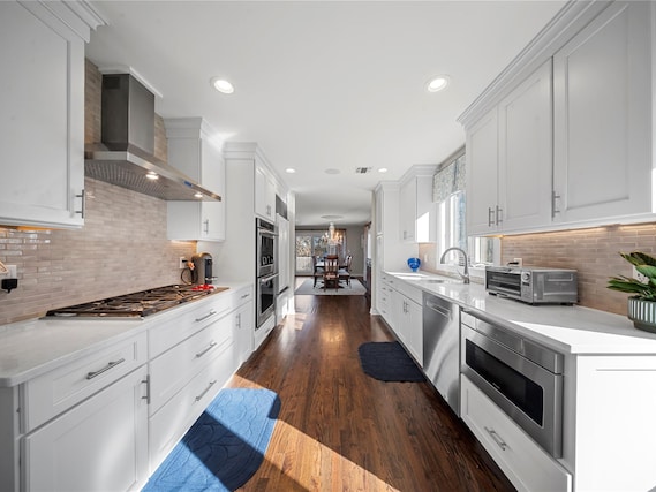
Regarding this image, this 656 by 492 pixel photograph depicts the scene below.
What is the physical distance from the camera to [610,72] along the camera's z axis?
1174 millimetres

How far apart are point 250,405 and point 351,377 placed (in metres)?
0.96

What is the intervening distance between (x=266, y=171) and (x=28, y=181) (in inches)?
108

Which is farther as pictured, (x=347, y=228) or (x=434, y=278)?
(x=347, y=228)

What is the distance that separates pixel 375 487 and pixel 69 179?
2176 mm

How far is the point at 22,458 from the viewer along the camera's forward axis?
869mm

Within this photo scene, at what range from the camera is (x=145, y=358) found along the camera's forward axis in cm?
141

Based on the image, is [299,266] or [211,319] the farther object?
[299,266]

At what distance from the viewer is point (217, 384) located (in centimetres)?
227

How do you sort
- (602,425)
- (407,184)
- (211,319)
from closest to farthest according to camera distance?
(602,425)
(211,319)
(407,184)

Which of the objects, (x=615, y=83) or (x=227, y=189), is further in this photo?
(x=227, y=189)

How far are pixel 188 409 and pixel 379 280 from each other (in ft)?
12.3

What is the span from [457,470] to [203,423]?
1.64 m

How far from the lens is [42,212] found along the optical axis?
1215mm

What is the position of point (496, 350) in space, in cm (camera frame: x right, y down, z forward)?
(89, 56, 146)

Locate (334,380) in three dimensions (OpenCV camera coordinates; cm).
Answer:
(6, 126, 259)

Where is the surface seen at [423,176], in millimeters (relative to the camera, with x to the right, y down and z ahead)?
(1403, -1014, 4059)

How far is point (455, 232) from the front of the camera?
364 cm

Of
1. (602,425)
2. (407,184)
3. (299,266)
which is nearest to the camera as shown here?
(602,425)

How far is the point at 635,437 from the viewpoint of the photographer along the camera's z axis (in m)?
1.03

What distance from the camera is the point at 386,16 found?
1.43 m

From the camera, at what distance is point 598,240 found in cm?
153

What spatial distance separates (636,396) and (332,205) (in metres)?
6.87
